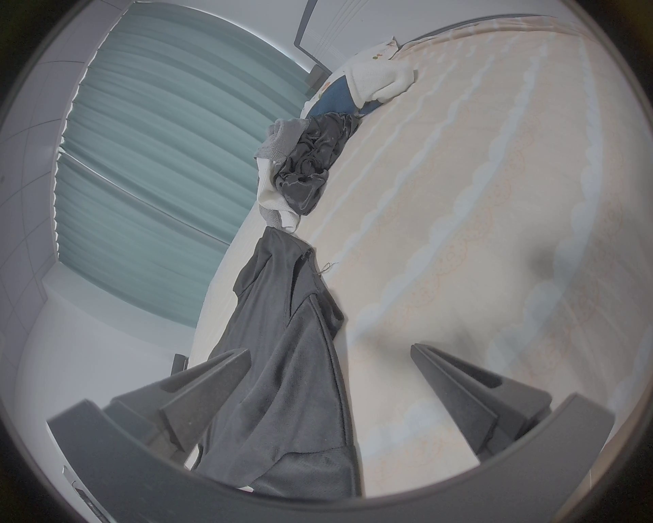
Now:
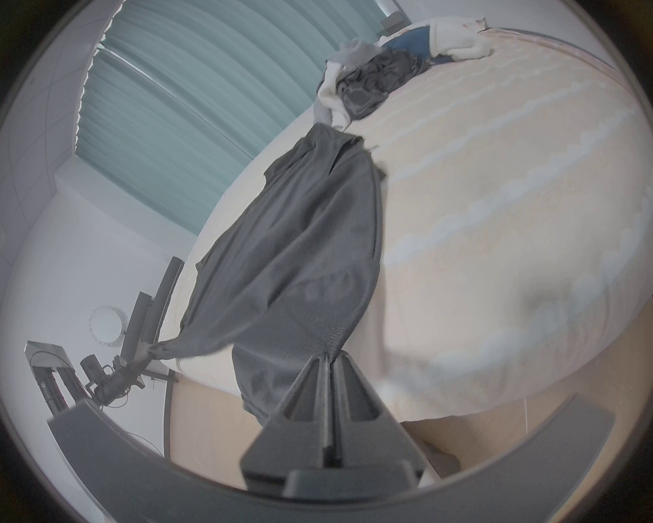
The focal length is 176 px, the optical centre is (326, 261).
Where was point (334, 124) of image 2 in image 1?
[283, 224]
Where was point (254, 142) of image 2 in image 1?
[226, 229]
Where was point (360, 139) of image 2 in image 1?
[311, 251]
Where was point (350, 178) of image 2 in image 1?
[307, 334]
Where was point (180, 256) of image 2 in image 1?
[183, 352]
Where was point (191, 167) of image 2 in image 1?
[173, 264]
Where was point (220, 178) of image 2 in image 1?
[202, 270]
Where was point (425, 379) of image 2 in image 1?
out of view
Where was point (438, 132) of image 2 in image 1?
[393, 240]
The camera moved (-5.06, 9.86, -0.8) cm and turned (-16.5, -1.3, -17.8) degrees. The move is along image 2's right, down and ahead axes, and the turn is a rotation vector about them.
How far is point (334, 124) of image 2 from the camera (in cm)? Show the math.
In image 1: (283, 224)
Lens distortion: too large to triangulate
Depth by eye ~ 30.3 cm
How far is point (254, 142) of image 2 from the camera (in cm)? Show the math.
In image 1: (226, 229)
Lens distortion: too large to triangulate
Depth by eye ~ 135.3 cm
